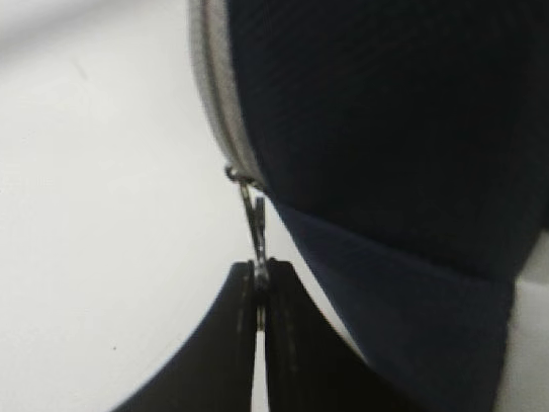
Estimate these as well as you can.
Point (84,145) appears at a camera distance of 27.4 cm.
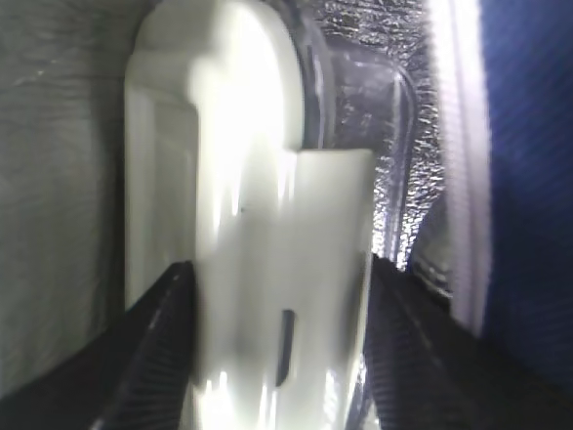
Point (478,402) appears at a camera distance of 6.5 cm.
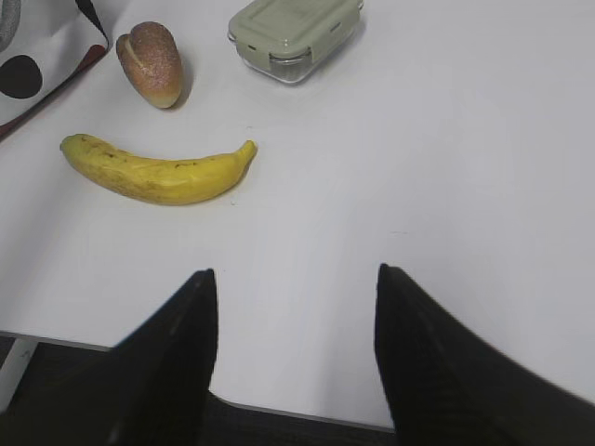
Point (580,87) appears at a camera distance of 47.3 cm.
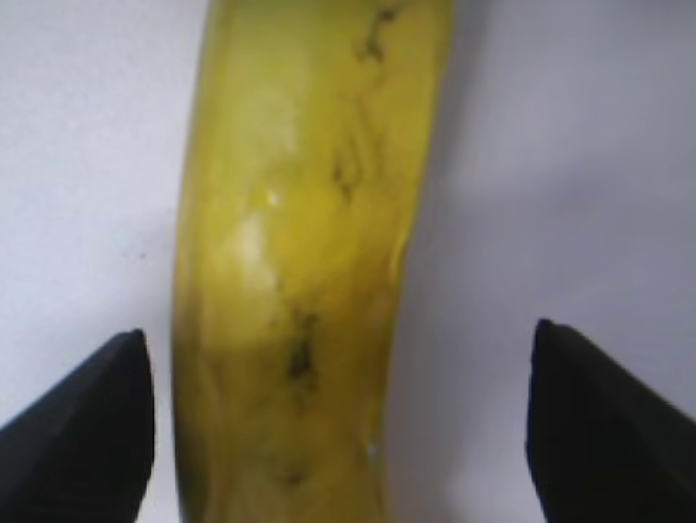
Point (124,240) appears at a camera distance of 14.4 cm.
